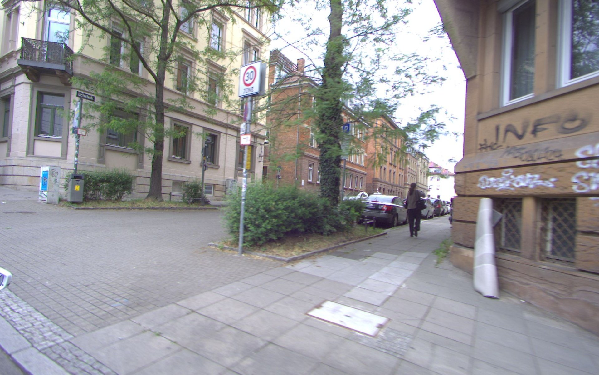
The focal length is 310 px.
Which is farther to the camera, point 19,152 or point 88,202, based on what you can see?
point 19,152

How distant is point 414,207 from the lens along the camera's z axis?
9781 mm

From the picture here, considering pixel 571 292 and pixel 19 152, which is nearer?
pixel 571 292

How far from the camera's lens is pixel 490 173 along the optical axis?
16.9 feet

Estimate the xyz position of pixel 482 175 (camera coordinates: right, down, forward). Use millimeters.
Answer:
(3133, -331, 5300)

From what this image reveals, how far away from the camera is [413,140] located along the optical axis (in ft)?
24.5

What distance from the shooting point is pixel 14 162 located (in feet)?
41.6

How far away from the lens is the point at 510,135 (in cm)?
498

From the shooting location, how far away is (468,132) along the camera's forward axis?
581 centimetres

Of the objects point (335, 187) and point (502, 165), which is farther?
point (335, 187)

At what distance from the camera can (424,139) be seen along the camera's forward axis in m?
7.03

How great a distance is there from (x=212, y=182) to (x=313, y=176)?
13659 mm

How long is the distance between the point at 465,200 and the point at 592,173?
6.73 feet

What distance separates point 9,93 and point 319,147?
560 inches

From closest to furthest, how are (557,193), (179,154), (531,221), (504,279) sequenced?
(557,193), (531,221), (504,279), (179,154)

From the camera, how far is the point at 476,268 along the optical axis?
17.5 feet

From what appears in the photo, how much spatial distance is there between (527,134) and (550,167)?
722 millimetres

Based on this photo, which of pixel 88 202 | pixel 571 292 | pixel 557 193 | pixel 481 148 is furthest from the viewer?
pixel 88 202

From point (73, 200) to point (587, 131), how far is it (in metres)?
12.3

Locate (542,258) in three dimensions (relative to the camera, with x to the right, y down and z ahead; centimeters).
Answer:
(351, 87, 447)

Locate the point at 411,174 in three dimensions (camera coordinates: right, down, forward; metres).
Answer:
(24.94, -4.57, 69.65)

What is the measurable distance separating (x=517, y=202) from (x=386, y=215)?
7890 millimetres

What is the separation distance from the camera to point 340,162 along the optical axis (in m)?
8.94
